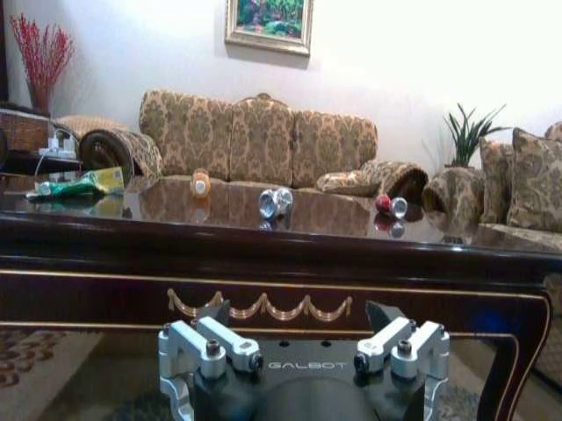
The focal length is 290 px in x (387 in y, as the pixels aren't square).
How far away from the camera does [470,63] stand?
2.848 meters

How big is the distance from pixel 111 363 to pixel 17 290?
0.540 metres

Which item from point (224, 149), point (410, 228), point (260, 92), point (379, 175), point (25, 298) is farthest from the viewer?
point (260, 92)

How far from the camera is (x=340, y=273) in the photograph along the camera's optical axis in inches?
27.72

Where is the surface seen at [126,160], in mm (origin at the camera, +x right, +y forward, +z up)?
(-971, 1736, 249)

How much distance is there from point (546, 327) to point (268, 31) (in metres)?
2.525

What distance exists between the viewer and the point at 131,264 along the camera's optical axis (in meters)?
0.646

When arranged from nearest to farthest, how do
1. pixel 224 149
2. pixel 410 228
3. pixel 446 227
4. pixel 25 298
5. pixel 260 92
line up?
pixel 25 298, pixel 410 228, pixel 446 227, pixel 224 149, pixel 260 92

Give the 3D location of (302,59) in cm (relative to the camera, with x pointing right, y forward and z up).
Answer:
(17.2, 268.0, 110.3)

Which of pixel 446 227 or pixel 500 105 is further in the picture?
pixel 500 105

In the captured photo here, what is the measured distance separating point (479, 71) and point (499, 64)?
0.217m

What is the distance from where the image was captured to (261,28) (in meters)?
2.607

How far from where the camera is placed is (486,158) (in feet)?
5.288

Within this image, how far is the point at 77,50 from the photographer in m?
2.416

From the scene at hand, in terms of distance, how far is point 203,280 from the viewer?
672 mm

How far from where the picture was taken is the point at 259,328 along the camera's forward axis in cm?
70.0

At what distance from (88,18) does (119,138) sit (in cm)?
130.2

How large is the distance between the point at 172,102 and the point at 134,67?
1.754ft

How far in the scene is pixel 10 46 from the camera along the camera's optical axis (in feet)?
7.732

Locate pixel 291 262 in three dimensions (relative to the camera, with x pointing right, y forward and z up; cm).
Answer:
(1.6, 67.9, -8.5)

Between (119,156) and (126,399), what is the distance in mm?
1182

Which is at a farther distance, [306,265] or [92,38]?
[92,38]

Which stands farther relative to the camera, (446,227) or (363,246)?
(446,227)
